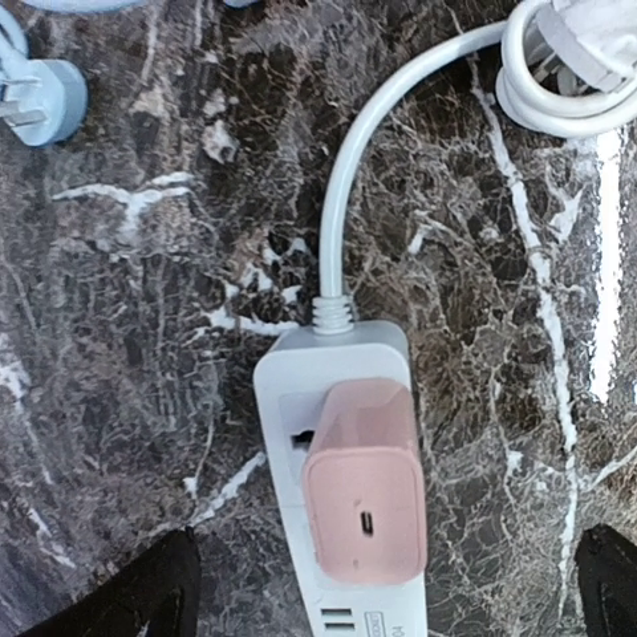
camera-to-pink plug seen at [364, 485] distance: 3.8 in
in-plane offset from the gripper axis to the pink plug seen at [364, 485]: left by 0.3 in and up by 0.6 in
the white power strip seen at [283, 398] horizontal side vs hand: left
the white power strip seen at [283, 398] offset from the jaw tips along pointing direction: 2.1 in
